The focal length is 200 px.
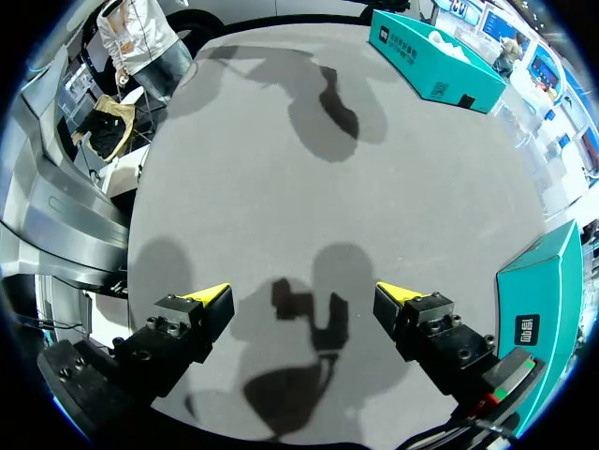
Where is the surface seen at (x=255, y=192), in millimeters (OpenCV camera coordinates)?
(-65, -32, 266)

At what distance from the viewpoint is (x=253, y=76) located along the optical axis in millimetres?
376

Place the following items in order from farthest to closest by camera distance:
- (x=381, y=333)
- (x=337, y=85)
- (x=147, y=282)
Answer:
(x=337, y=85) → (x=147, y=282) → (x=381, y=333)

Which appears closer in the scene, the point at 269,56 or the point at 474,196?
the point at 474,196

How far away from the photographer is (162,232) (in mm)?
248

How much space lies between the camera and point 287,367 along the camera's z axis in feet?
0.608

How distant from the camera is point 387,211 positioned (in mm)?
251

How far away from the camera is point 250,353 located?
192 millimetres

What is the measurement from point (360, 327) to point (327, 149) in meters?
0.250

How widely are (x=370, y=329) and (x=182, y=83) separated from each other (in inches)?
27.70

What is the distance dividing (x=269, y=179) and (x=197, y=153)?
0.491ft

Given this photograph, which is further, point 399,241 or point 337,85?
point 337,85

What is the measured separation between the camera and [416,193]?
25.9cm

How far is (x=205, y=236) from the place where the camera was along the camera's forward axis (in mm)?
246

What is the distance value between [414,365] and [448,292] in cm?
11.1

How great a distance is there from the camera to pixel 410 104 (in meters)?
0.333

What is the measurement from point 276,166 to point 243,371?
0.285 m

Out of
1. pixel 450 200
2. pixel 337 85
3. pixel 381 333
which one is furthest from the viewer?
pixel 337 85

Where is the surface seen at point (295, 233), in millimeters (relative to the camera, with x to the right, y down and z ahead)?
(-10, 22, 244)

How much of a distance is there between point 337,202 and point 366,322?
156 millimetres

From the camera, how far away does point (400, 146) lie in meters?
0.290

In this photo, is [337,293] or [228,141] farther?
[228,141]

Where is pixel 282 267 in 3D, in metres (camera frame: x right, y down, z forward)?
(-0.026, 0.061, 0.230)
